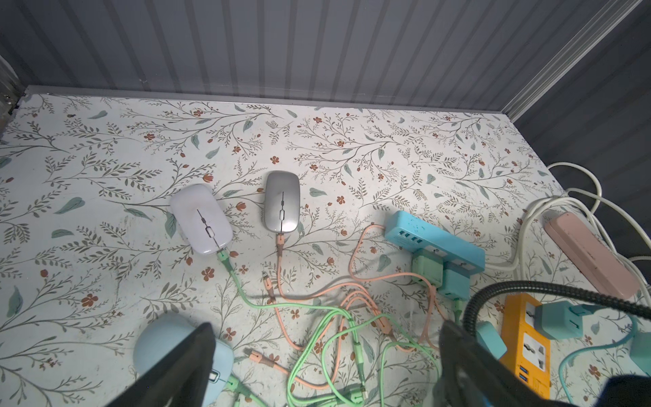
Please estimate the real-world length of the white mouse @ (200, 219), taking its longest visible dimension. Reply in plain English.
Probably 10.7 centimetres.

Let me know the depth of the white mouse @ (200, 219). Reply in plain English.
Maybe 31.9 centimetres.

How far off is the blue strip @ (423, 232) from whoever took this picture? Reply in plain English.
It's 35.5 centimetres away.

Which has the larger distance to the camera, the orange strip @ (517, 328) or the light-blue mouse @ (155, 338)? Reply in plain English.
The farther one is the orange strip.

